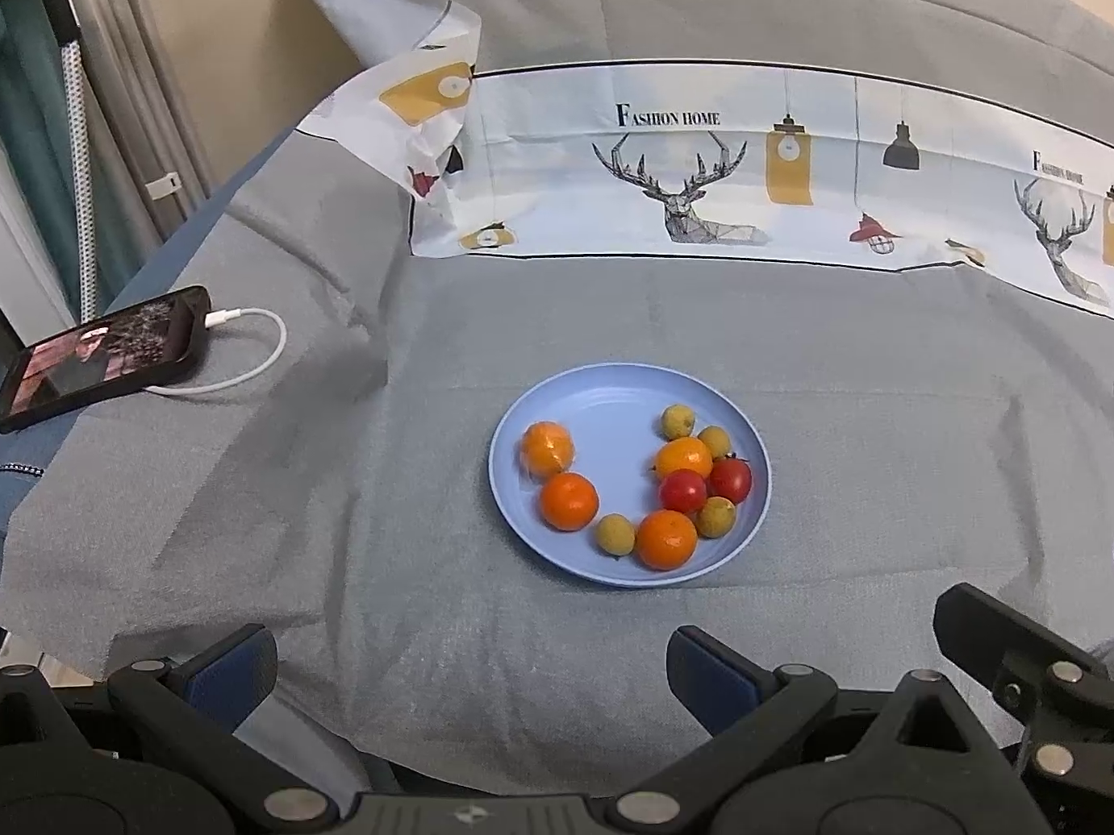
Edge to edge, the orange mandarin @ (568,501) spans 1.5 inches.
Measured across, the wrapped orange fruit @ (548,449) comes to 1.5 inches.
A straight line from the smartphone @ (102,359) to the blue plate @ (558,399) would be 12.8 inches long.
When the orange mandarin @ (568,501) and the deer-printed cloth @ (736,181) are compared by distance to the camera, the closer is the orange mandarin.
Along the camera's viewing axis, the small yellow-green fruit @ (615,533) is 14.5 inches out.
